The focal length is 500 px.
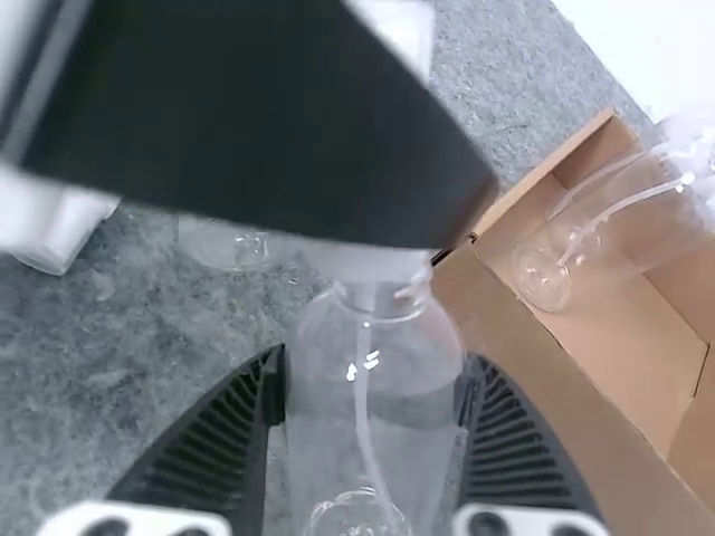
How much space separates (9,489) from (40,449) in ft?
0.04

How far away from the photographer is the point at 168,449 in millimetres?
93

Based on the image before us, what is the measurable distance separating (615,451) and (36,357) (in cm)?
20.1

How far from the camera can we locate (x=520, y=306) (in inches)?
7.11

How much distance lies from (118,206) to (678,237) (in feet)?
0.71

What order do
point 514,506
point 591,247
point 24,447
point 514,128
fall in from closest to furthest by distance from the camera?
point 514,506 → point 24,447 → point 591,247 → point 514,128

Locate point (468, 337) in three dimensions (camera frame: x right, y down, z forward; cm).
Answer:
(4.2, 2.8, 20.9)

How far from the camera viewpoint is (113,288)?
17.3cm

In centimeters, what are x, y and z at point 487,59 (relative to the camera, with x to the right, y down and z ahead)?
(8.1, -14.2, 34.3)

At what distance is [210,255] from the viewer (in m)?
0.19

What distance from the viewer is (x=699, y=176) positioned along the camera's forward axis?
186 mm

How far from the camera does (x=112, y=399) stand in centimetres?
15.9

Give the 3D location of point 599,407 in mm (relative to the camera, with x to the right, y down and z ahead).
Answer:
(83, 49, 182)

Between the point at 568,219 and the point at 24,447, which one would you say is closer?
the point at 24,447

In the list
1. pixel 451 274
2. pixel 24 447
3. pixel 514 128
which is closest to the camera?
pixel 24 447

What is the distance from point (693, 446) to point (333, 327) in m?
0.22

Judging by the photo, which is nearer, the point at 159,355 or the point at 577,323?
the point at 159,355

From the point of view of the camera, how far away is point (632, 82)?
1.326ft

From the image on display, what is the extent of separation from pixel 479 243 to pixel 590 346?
0.08 m

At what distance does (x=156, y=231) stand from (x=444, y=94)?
0.632ft

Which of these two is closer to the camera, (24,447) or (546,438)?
(546,438)

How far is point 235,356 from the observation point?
18.1 centimetres

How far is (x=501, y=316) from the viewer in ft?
0.62
